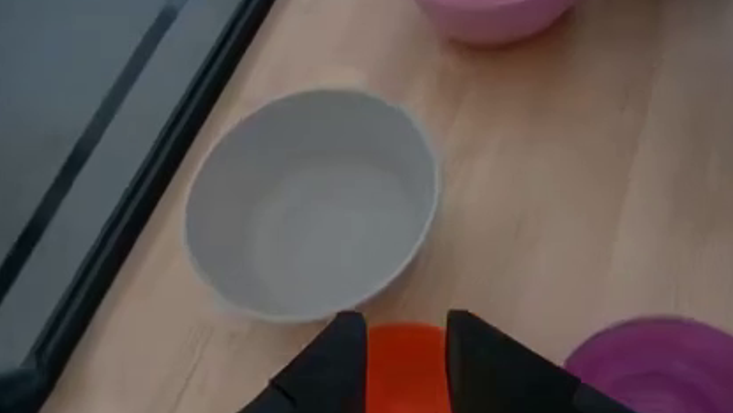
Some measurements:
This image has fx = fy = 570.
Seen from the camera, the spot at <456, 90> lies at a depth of 45.8 centimetres.
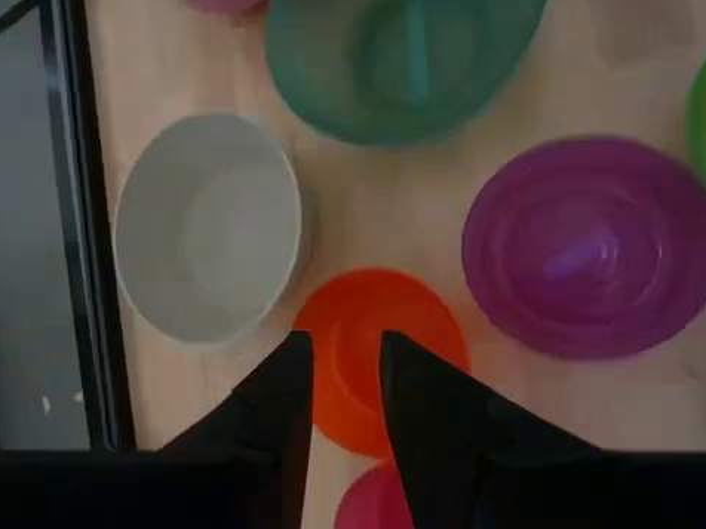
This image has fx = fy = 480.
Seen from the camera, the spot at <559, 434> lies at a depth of 6.4 centimetres.
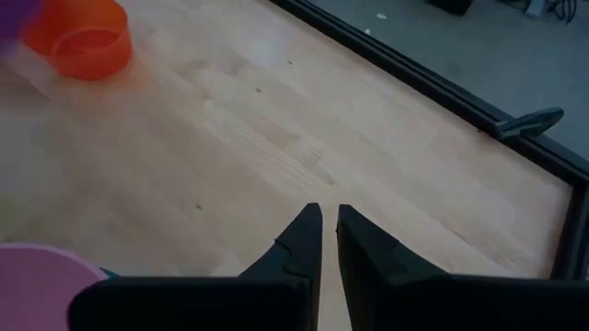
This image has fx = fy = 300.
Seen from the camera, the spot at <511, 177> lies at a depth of 39.3 centimetres.
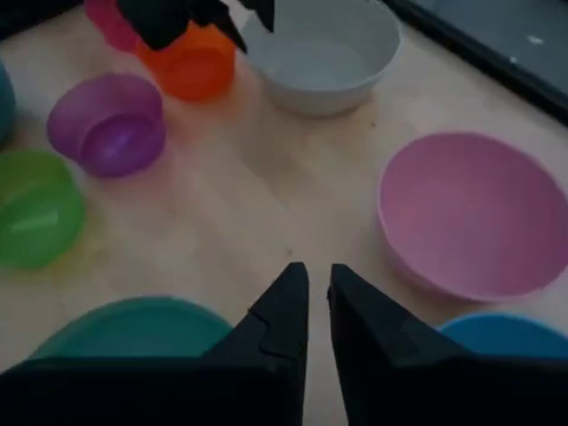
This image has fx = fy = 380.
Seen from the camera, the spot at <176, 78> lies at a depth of 44.8 centimetres.
